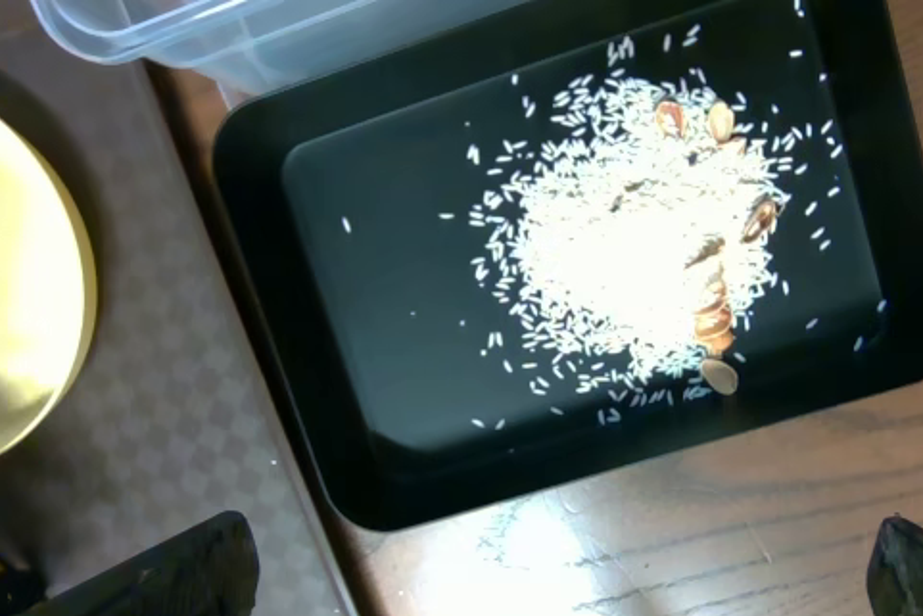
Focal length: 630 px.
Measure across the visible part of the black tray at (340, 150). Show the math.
Physical size ~ 27.9 cm
Edge pixels: (254, 324), (915, 137)
Apparent size = sqrt((915 - 254)**2 + (324 - 137)**2) = 687 px
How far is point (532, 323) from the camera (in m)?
0.292
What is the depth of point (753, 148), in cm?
27.8
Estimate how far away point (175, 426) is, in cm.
30.6
